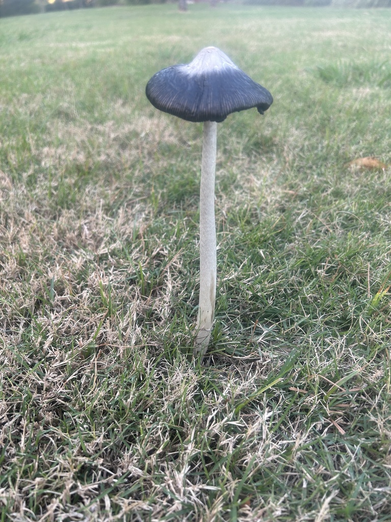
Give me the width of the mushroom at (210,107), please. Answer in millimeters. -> 72 millimeters wide.
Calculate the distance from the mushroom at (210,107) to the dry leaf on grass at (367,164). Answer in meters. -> roughly 0.394 meters
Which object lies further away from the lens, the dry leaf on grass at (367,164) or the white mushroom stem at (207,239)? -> The dry leaf on grass is farther.
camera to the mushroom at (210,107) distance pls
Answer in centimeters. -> 25.5 centimeters from the camera.
